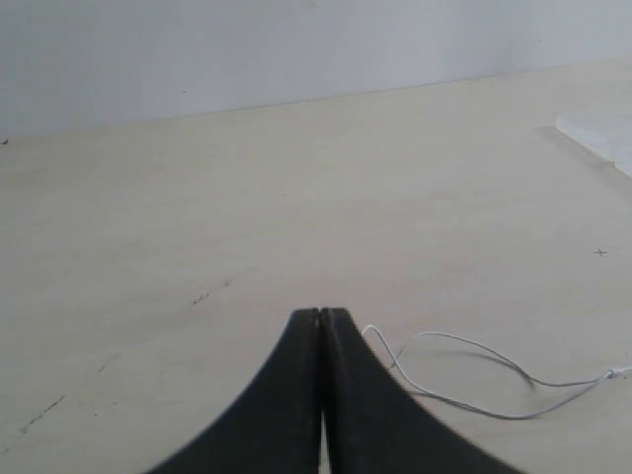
For the surface at column 229, row 130 and the surface at column 44, row 352, how much farther from the camera is the first, in cm? Roughly is fine. Format: JSON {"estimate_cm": 27}
From this vantage point, how far off is the surface at column 26, row 111, in cm? Roughly is fine. Format: JSON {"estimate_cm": 60}
I want to know how far the surface at column 542, row 460 is from the camera. Answer in cm. Roughly is fine. Format: JSON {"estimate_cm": 26}
Is the surface at column 386, row 176 or is the surface at column 133, row 437 the farther one from the camera? Format: JSON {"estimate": "surface at column 386, row 176"}
